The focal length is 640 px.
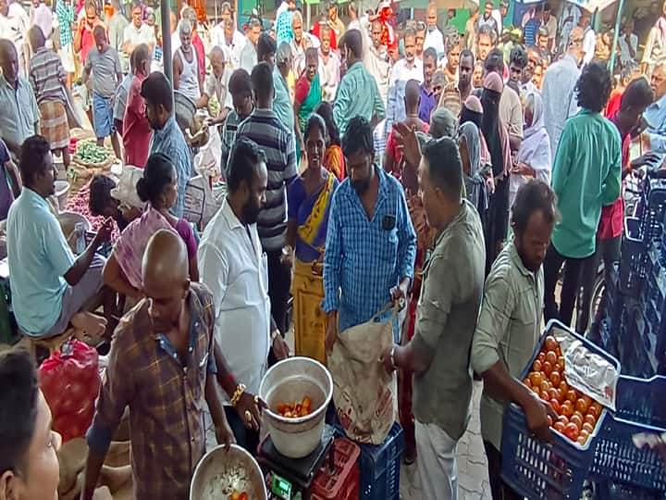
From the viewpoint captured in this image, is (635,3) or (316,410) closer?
(316,410)

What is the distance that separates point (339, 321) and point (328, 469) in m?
0.73

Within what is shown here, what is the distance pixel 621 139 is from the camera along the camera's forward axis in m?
3.94

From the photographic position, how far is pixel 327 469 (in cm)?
239

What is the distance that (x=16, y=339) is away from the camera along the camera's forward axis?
3.83 meters

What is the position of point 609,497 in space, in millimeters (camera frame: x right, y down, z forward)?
(888, 796, 2070)

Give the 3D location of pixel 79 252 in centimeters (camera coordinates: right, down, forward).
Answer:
(-155, 1, 392)

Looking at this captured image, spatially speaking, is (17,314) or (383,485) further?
(17,314)

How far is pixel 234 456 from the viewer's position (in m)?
2.02

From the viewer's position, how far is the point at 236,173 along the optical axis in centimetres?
243

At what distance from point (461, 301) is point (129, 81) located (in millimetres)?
4583

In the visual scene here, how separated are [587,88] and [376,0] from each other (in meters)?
4.18

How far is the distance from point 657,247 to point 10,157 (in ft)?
14.1

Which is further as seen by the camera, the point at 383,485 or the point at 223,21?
the point at 223,21

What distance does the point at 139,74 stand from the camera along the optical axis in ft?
18.3

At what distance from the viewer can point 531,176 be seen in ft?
16.0

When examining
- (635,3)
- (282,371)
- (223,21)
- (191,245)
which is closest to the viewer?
(282,371)

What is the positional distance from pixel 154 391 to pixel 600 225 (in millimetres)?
3120

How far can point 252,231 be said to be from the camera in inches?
97.8

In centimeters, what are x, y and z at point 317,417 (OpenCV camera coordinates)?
(-5, 58, 222)

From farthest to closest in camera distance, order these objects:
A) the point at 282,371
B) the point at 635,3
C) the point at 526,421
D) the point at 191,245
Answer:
1. the point at 635,3
2. the point at 191,245
3. the point at 282,371
4. the point at 526,421

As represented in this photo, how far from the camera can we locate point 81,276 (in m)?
3.26

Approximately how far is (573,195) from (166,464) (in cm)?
281
